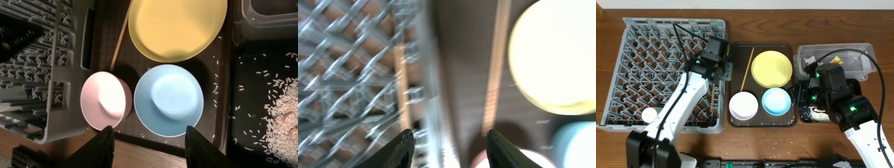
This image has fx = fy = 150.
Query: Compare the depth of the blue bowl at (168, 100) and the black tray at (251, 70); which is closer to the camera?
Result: Looking at the blue bowl at (168, 100) and the black tray at (251, 70), the camera sits closer to the black tray.
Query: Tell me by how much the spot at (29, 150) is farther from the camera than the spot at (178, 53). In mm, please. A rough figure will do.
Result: In this image, the spot at (29, 150) is behind the spot at (178, 53) by roughly 202mm.
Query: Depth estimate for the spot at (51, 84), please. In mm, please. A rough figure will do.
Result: Measured from the camera, the spot at (51, 84) is 302mm away.
